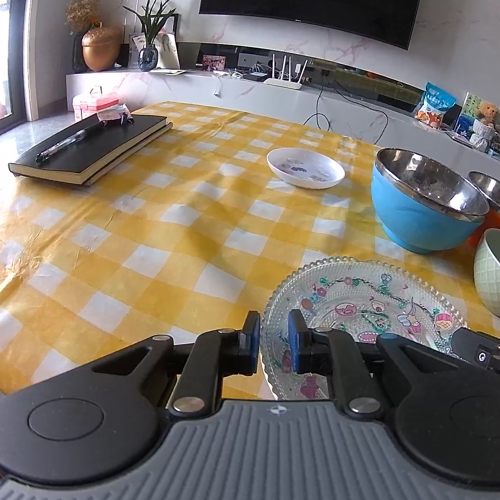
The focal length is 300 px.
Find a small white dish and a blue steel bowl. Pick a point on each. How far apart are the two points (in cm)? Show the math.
Small white dish: at (299, 167), depth ≈ 36.6 cm
Blue steel bowl: at (428, 209), depth ≈ 21.8 cm
Offset across the image ≈ 11.6 cm
Depth offset = 36.6 - 21.8 = 14.8 cm
Distance = √(offset across the image² + depth offset²) = √(11.6² + 14.8²) = 18.8 cm
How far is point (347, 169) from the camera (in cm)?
39.6
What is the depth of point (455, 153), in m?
1.335
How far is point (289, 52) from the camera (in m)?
1.456
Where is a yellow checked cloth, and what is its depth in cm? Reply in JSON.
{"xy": [183, 240], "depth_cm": 22.8}
